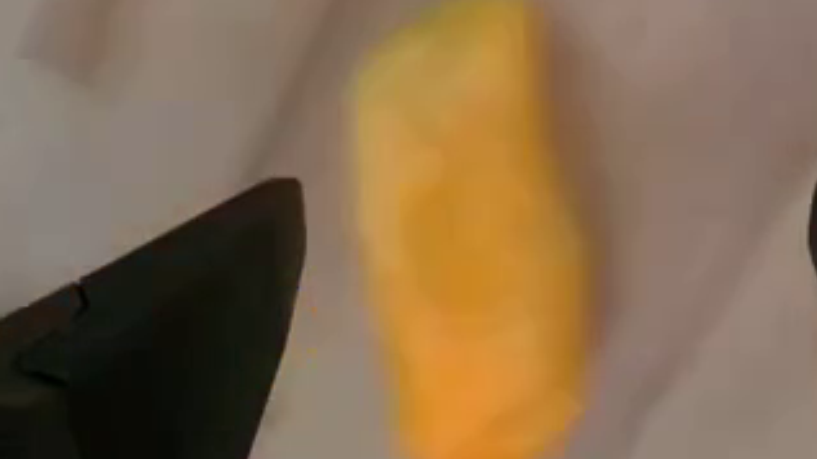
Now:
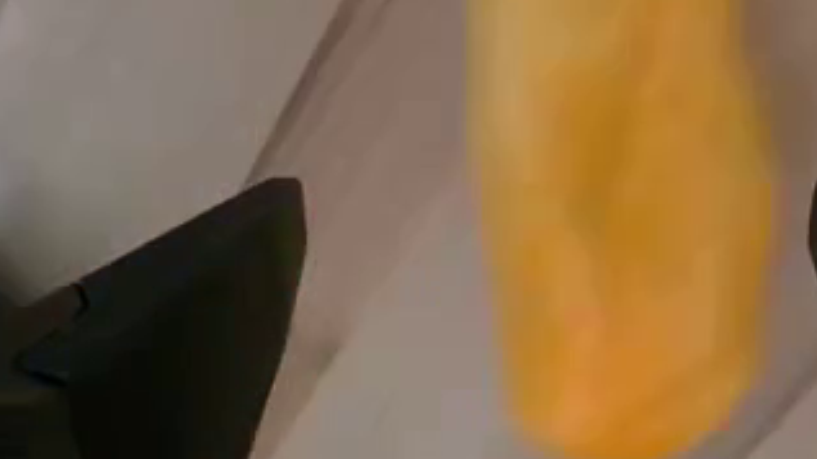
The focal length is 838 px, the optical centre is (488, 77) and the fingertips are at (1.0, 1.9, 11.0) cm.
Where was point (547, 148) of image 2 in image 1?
[403, 246]
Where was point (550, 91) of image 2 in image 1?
[402, 208]
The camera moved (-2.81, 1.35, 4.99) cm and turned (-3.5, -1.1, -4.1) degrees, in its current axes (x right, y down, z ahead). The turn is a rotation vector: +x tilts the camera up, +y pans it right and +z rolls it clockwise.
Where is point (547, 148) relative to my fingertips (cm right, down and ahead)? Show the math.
In image 1: (403, 246)
Lens distortion: small
Without the rotation = (403, 246) rotated by (3.5, 1.1, 4.1) degrees = (410, 187)
Shift in x = 410 - 547 = -137 px
Pixels from centre = 410 - 488 = -78 px
Depth = (focal length × move right - pixels from centre × move ahead) / shift = (838 × (-2.81) - (-78) × 4.99) / (-137) = (-2354.78 - (-389.22)) / (-137) = -1965.56 / (-137) = 14.3 cm
Right of the camera = (x - centre x) × depth / focal length = (547 - 488) × 14.3 / 838 = 1.0 cm
Down from the camera = (y - centre y) × depth / focal length = (148 - 77) × 14.3 / 838 = 1.2 cm
Offset = (right, down, depth) - fingertips = (1.0, 1.2, 14.3) - (1.0, 1.9, 11.0) = (0.0, -0.7, 3.3) cm
Between the fingers? no
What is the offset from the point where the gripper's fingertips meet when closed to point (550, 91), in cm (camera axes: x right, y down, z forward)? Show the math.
In image 1: (402, 208)
Lens distortion: small
Without the rotation = (402, 208) rotated by (3.5, 1.1, 4.1) degrees = (412, 150)
Shift in x = 412 - 550 = -138 px
Pixels from centre = 412 - 488 = -76 px
Depth = (focal length × move right - pixels from centre × move ahead) / shift = (838 × (-2.81) - (-76) × 4.99) / (-138) = (-2354.78 - (-379.24)) / (-138) = -1975.54 / (-138) = 14.3 cm
Right of the camera = (x - centre x) × depth / focal length = (550 - 488) × 14.3 / 838 = 1.1 cm
Down from the camera = (y - centre y) × depth / focal length = (91 - 77) × 14.3 / 838 = 0.2 cm
Offset = (right, down, depth) - fingertips = (1.1, 0.2, 14.3) - (1.0, 1.9, 11.0) = (0.1, -1.7, 3.3) cm
Between the fingers? no
